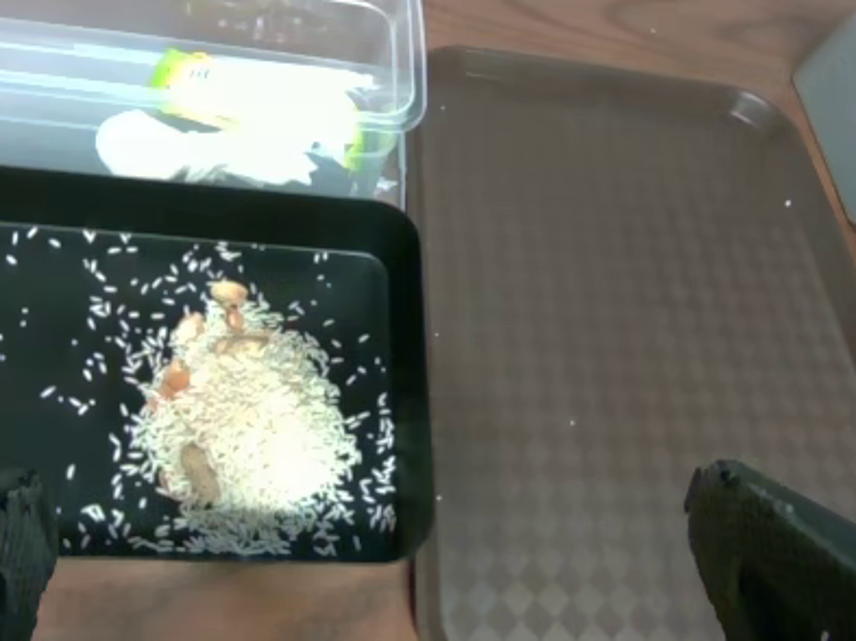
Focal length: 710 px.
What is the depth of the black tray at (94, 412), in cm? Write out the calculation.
True size: about 18.5 cm
Endpoints: (91, 554), (99, 176)
Apparent size = sqrt((99 - 91)^2 + (554 - 176)^2) = 378 px
Distance = focal length * true size / apparent size = 710 * 18.5 / 378 = 34.7 cm
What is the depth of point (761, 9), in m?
0.621
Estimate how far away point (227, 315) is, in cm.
38.2
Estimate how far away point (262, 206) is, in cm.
39.1
